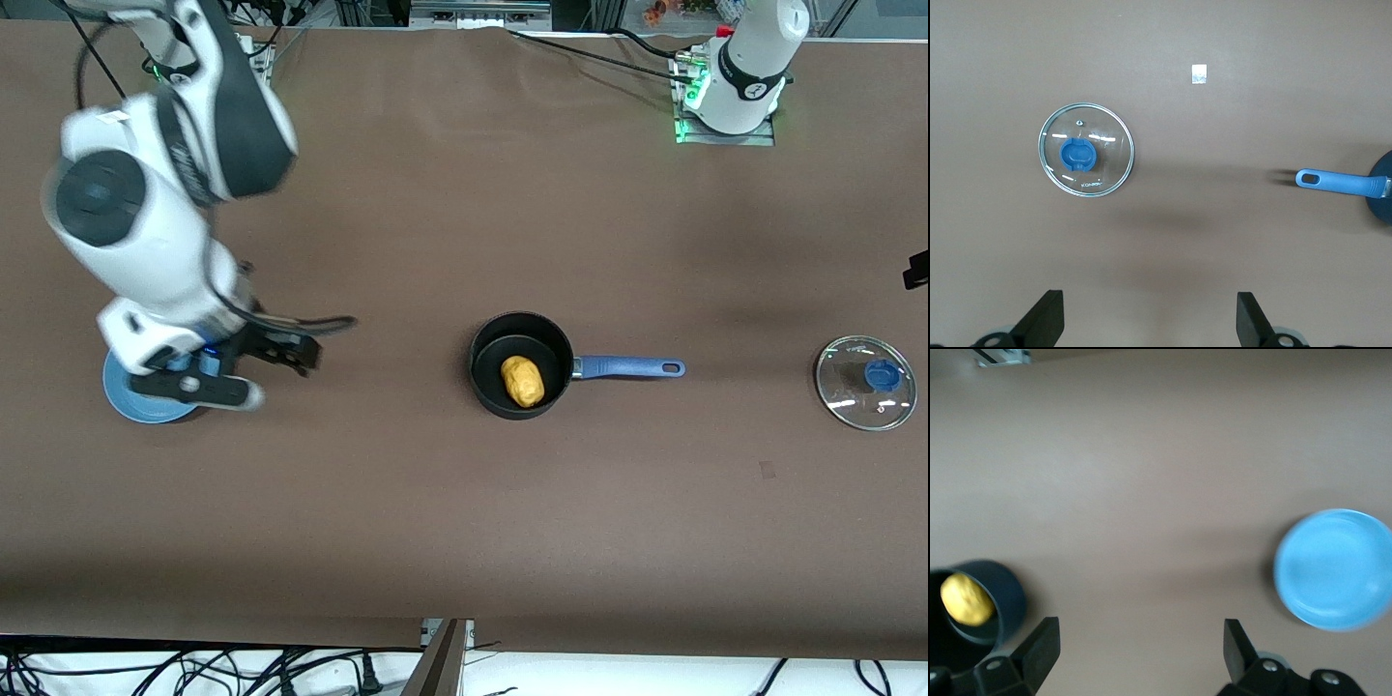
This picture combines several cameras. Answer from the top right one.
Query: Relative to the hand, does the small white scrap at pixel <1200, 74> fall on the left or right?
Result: Right.
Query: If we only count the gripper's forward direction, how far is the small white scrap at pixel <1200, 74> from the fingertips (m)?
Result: 0.359m.
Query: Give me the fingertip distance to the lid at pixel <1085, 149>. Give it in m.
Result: 0.373m.
